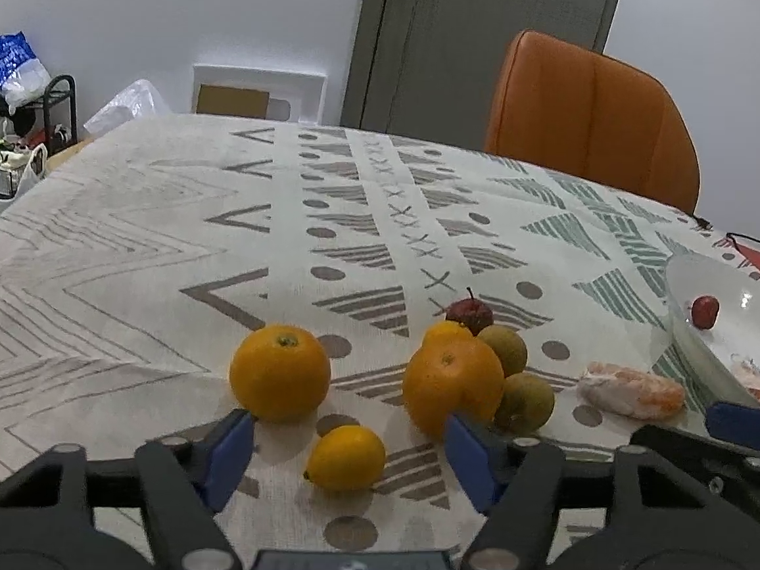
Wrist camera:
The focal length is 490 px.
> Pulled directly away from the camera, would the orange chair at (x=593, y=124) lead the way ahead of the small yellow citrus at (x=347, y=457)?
yes
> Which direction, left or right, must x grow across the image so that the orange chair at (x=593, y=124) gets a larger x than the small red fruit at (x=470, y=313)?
right
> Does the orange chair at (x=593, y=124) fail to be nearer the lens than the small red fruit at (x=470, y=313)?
yes
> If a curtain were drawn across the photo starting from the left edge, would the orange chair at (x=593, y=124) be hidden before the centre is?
no
